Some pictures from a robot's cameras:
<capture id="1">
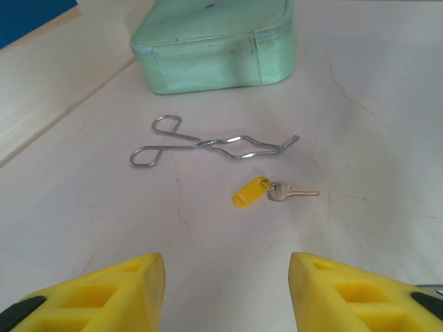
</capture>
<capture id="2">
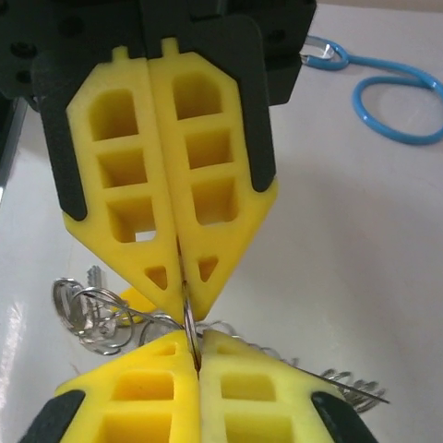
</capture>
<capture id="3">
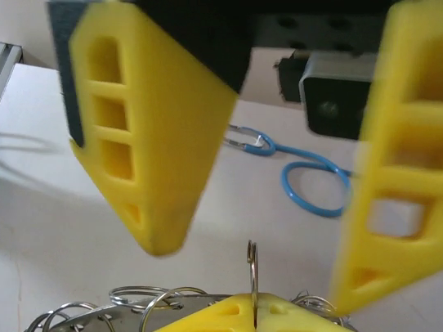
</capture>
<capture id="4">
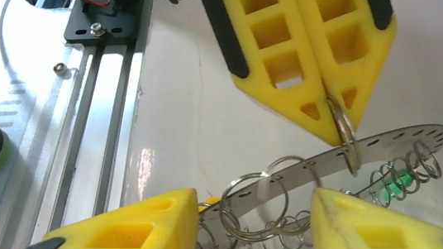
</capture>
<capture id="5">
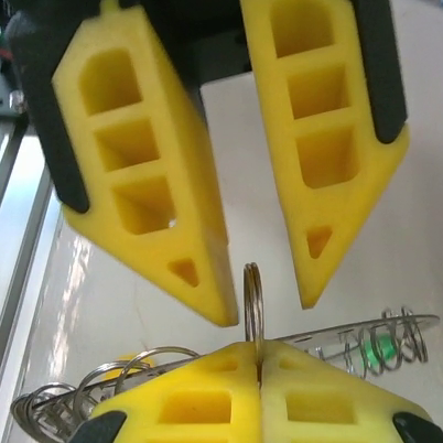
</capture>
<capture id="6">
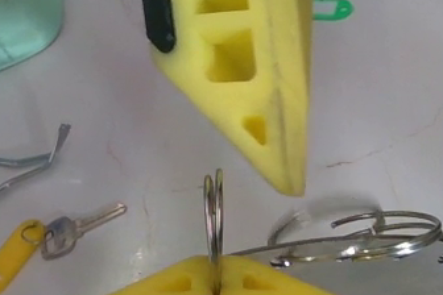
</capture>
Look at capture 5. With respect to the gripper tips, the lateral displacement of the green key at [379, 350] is 7.3 cm right.
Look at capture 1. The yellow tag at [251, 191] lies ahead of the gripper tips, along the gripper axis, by 19.5 cm.
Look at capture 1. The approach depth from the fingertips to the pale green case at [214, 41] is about 35.7 cm.
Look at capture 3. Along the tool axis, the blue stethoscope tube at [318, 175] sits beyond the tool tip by 38.9 cm.
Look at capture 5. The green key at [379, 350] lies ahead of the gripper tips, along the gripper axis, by 12.5 cm.
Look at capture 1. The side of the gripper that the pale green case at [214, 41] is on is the left.
